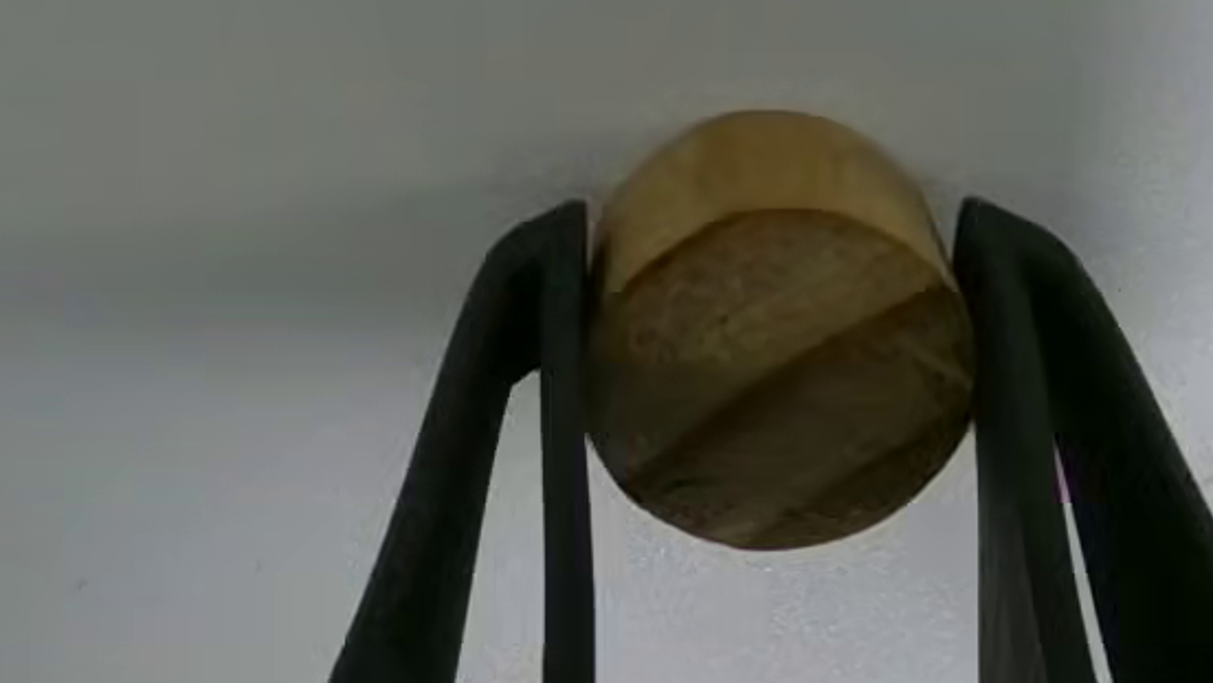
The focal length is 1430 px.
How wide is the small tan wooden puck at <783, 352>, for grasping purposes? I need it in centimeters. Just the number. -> 2.9
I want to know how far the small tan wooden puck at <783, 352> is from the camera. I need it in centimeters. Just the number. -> 10.9
